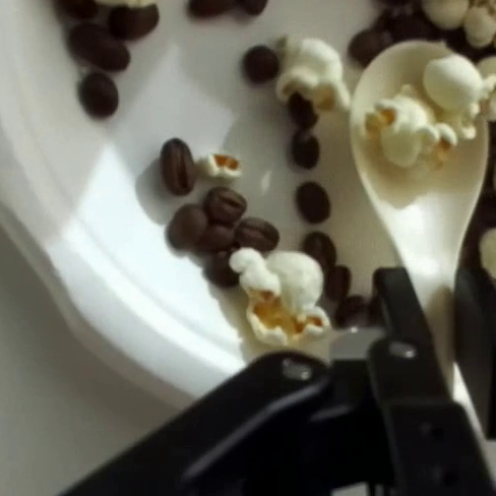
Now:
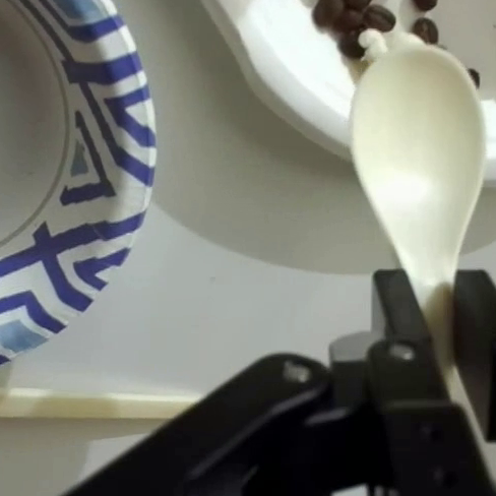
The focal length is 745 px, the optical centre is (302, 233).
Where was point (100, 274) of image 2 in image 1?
out of view
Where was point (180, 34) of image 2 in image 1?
out of view
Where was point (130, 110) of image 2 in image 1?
out of view
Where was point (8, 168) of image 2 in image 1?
out of view
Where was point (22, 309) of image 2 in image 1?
out of view
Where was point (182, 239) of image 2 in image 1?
out of view
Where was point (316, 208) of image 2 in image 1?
out of view
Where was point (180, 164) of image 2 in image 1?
out of view
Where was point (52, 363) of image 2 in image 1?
out of view
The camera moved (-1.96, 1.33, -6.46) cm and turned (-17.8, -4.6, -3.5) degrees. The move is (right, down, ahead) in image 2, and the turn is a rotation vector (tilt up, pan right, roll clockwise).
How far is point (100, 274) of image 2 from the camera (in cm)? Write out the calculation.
Match in image 1: out of view, so can't triangulate
Depth ≈ 21.9 cm
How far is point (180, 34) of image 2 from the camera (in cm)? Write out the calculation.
Match in image 1: out of view, so can't triangulate
Depth ≈ 23.1 cm
